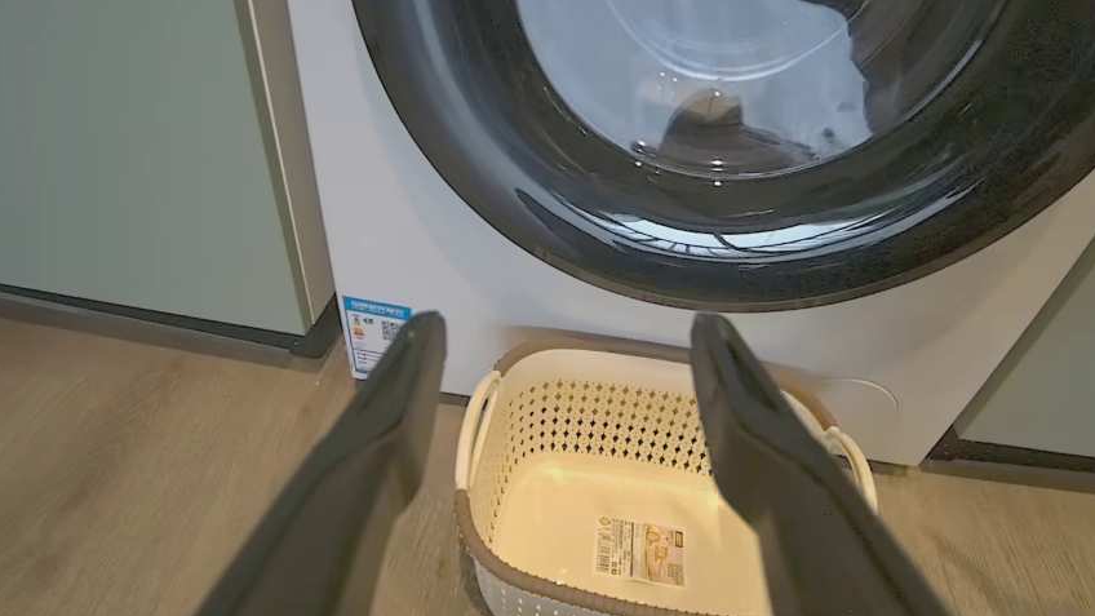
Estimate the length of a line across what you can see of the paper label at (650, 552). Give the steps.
Actual size: about 7.6 cm
Edge pixels: (595, 545), (682, 557)
Apparent size = sqrt((682 - 595)^2 + (557 - 545)^2) = 88 px
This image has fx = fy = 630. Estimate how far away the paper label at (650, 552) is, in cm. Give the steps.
Depth = focal length * actual size / apparent size = 630 * 7.6 / 88 = 54.4 cm
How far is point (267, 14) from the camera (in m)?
0.432
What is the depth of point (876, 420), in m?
0.580
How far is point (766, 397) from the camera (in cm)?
7.9
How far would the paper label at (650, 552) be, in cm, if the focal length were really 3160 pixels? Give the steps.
Depth = focal length * actual size / apparent size = 3160 * 7.6 / 88 = 272.9 cm
